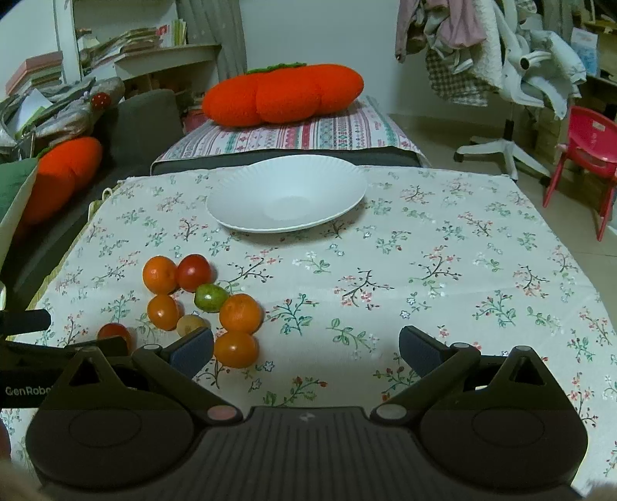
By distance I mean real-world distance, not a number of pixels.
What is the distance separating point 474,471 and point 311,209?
1.204 ft

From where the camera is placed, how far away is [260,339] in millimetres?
237

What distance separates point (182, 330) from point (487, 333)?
0.274m

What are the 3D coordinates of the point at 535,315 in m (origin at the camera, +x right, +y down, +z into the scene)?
(0.230, 0.054, 0.218)

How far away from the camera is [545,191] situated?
102.6 centimetres

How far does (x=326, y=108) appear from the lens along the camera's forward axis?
50.7 cm

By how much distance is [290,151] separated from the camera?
50.1 centimetres

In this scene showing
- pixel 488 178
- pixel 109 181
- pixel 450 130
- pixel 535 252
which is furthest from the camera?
pixel 450 130

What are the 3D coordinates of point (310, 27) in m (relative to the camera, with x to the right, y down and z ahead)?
(0.027, -1.529, 1.414)

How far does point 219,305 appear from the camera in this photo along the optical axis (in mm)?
261

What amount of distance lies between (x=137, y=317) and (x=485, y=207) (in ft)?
1.601

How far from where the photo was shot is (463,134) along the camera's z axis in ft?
5.294

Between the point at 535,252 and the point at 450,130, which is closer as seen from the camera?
the point at 535,252

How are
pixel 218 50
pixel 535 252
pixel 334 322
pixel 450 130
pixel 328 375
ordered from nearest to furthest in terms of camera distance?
pixel 328 375 < pixel 334 322 < pixel 535 252 < pixel 218 50 < pixel 450 130

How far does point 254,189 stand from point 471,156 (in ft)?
4.663

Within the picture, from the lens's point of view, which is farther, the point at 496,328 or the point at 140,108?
the point at 140,108

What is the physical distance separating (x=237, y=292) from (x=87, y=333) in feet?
0.617

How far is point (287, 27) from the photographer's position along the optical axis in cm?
143.6

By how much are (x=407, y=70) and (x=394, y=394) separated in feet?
6.455

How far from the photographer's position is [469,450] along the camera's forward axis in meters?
0.039

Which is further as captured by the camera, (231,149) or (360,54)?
(360,54)

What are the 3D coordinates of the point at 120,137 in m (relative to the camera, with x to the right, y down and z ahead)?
(-0.462, -0.308, 0.554)

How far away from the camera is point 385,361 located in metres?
0.213
